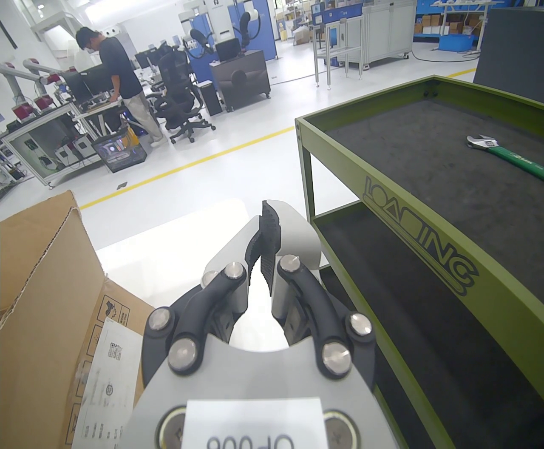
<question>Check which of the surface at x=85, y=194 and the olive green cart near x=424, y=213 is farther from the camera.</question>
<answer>The surface at x=85, y=194.</answer>
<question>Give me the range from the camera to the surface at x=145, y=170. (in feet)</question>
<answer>7.2 ft.</answer>
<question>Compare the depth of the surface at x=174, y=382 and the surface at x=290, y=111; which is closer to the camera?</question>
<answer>The surface at x=174, y=382.</answer>
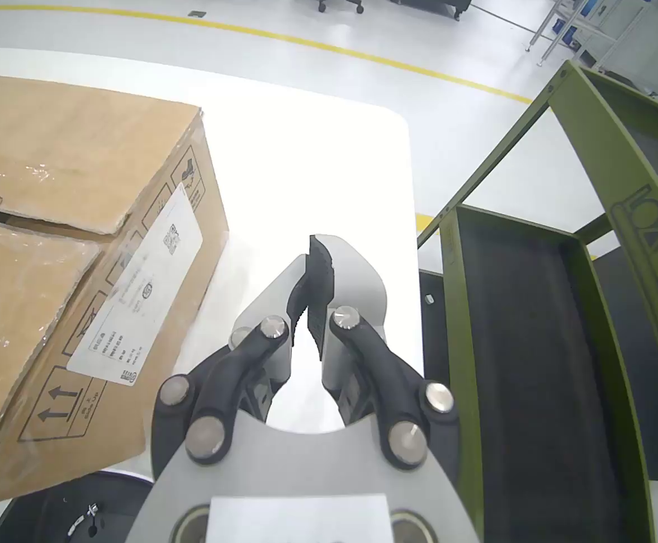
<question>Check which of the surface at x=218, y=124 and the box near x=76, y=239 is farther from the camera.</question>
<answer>The surface at x=218, y=124.</answer>
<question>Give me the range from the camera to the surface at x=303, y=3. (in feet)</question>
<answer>7.0 ft.</answer>
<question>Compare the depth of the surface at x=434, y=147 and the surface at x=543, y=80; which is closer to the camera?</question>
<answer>The surface at x=434, y=147.</answer>
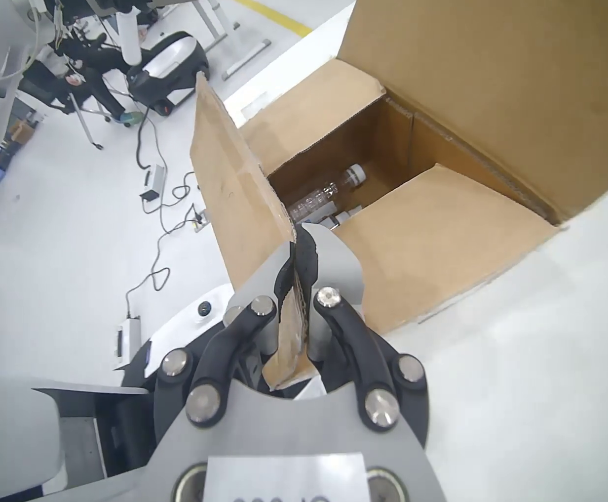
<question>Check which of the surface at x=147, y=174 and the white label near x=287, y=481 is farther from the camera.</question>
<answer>The surface at x=147, y=174.</answer>
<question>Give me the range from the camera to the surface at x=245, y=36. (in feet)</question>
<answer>6.5 ft.</answer>
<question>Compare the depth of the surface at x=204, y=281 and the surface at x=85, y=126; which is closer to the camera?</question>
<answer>The surface at x=204, y=281.</answer>
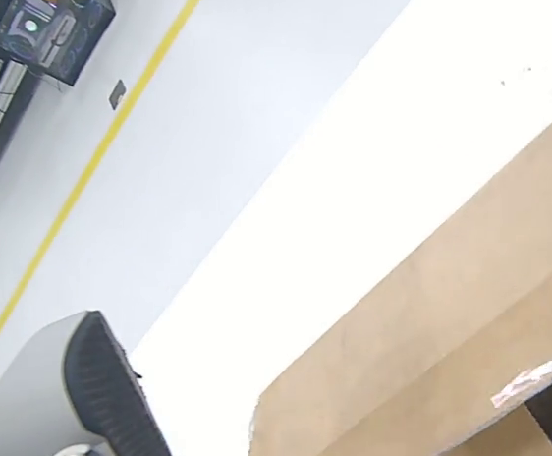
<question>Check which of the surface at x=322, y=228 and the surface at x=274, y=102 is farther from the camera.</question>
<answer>The surface at x=274, y=102.</answer>
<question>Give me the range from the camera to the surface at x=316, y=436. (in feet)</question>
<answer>0.6 ft.</answer>
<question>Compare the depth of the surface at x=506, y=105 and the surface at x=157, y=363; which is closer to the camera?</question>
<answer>The surface at x=506, y=105.</answer>
